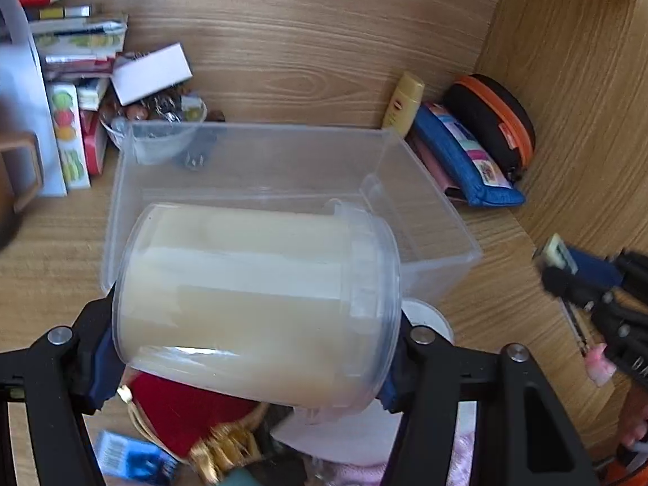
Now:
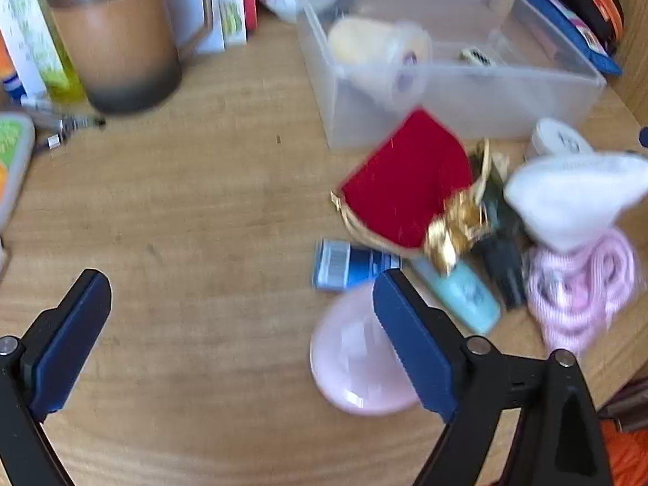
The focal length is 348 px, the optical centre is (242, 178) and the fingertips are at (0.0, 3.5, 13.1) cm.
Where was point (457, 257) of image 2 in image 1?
[222, 473]
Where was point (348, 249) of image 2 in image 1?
[126, 443]
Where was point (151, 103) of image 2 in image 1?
out of view
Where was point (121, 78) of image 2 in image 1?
out of view
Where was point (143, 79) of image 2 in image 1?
out of view
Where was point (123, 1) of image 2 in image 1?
out of view
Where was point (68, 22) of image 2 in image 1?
out of view
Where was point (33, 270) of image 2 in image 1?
out of view
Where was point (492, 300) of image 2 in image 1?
out of view
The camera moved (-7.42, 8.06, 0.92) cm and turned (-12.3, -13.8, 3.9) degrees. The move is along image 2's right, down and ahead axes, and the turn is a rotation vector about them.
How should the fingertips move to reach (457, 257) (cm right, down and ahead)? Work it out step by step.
In image 1: (222, 473)
Lens distortion: too large to triangulate
Depth ≈ 14.7 cm
Right of the camera ≈ 10.7 cm
Down from the camera ≈ 4.0 cm
From the fingertips = (right, down, depth) - fingertips = (10.7, 4.0, 14.7) - (0.0, 3.5, 13.1) = (10.7, 0.5, 1.6) cm
Between the fingers? no
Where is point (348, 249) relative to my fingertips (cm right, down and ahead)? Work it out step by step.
In image 1: (126, 443)
Lens distortion: too large to triangulate
Depth ≈ 18.0 cm
Right of the camera ≈ 5.7 cm
Down from the camera ≈ 3.9 cm
From the fingertips = (right, down, depth) - fingertips = (5.7, 3.9, 18.0) - (0.0, 3.5, 13.1) = (5.7, 0.4, 4.9) cm
Between the fingers? no
